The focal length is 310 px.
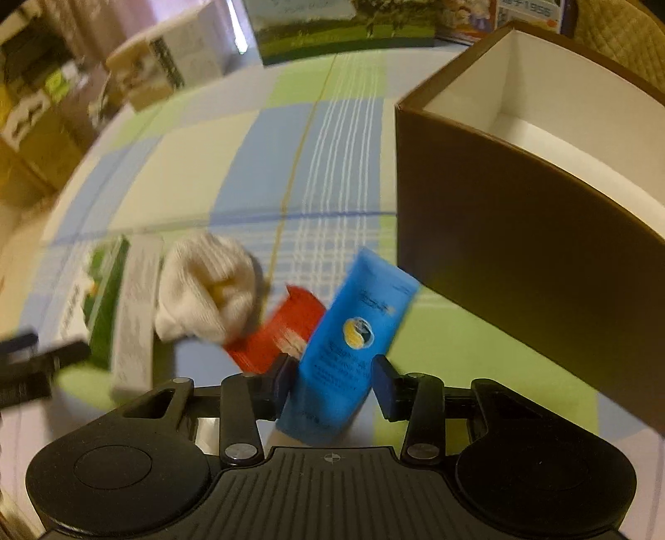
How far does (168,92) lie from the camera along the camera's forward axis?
15.81 inches

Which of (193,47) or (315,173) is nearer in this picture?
(315,173)

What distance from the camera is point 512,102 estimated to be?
24.4 cm

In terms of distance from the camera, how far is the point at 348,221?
226mm

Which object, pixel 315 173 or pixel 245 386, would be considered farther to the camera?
pixel 315 173

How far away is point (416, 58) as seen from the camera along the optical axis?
1.135 feet

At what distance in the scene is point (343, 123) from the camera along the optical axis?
285mm

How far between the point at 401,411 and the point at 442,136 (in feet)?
0.312

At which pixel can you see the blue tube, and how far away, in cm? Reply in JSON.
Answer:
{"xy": [353, 332], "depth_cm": 15.0}

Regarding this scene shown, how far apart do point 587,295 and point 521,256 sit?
3.5 cm

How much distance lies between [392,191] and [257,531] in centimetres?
23.5

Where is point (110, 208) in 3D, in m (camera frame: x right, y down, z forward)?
(-0.263, -0.094, 0.295)

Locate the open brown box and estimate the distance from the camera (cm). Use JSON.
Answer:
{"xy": [520, 216], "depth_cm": 9.8}

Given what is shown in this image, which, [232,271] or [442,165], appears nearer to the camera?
[442,165]

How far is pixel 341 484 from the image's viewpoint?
0.162 ft

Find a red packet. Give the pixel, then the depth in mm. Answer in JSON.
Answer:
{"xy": [283, 332], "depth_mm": 159}

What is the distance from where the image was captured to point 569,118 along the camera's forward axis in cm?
21.0

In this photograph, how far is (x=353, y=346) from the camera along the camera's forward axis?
14.7 centimetres

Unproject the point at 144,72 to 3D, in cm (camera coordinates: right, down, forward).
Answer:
(-30.7, -35.6, 35.1)

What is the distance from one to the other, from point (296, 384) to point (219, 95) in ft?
1.403
